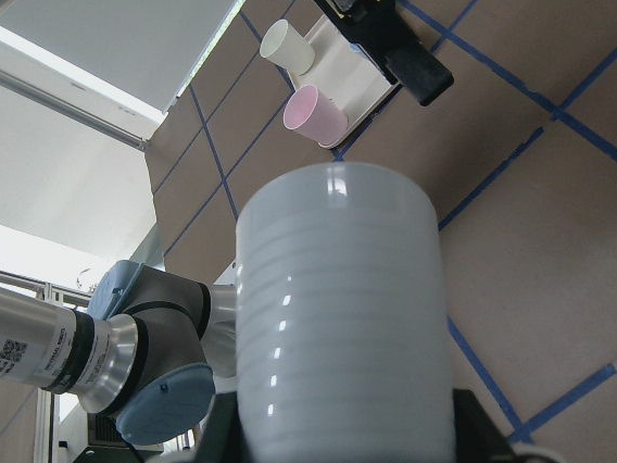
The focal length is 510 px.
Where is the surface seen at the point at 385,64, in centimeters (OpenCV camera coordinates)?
(5.7, -12.3, 37.5)

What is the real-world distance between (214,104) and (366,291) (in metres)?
1.18

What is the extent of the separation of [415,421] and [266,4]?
123.8 centimetres

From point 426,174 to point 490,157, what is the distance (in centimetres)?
9.0

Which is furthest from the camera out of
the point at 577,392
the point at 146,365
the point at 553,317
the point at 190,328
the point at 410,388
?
the point at 190,328

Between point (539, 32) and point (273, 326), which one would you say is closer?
point (273, 326)

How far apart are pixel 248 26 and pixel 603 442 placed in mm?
1136

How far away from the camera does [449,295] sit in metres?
0.58

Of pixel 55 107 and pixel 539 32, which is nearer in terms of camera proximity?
pixel 539 32

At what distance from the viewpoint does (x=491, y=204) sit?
58.0 centimetres

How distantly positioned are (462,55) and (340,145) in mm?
225

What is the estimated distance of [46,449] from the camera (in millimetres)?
1289

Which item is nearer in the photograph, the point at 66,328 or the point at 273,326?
the point at 273,326

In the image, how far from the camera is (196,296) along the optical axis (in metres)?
0.73

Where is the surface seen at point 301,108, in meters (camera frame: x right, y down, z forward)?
(-0.011, -0.199, 0.819)

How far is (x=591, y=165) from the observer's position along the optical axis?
1.678ft

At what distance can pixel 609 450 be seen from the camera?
418 millimetres

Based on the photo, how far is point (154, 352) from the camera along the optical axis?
54.3 centimetres

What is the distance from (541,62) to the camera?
1.953 ft

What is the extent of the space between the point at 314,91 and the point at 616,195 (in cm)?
45.5

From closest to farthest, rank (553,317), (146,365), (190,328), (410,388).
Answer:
(410,388)
(553,317)
(146,365)
(190,328)

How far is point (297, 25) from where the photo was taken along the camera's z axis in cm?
106.1

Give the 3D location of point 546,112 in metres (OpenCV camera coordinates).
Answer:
(0.267, -0.133, 0.568)
